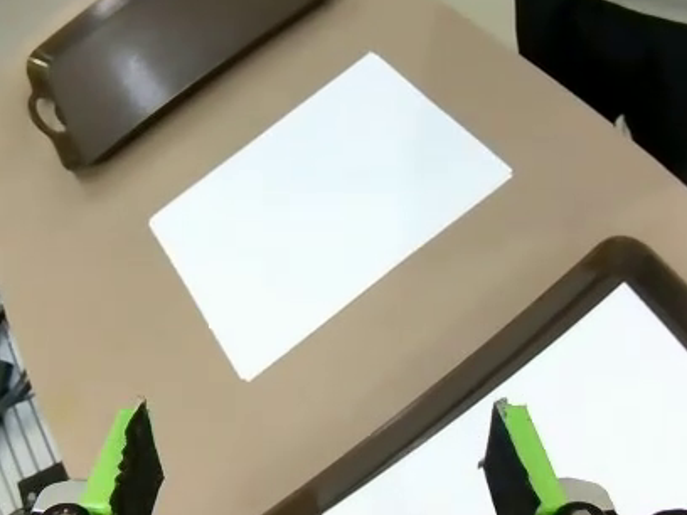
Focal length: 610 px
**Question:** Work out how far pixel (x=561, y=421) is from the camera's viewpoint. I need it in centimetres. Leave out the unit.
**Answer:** 42.2

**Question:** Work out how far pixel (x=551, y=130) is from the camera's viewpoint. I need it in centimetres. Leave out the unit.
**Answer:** 53.0

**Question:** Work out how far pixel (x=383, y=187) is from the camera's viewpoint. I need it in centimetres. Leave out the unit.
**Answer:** 55.0

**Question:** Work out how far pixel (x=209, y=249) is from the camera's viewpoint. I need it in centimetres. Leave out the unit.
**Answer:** 57.2

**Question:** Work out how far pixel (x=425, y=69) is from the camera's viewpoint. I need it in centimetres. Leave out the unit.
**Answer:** 59.7

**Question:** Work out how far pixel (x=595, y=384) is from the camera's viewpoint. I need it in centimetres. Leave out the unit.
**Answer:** 42.6

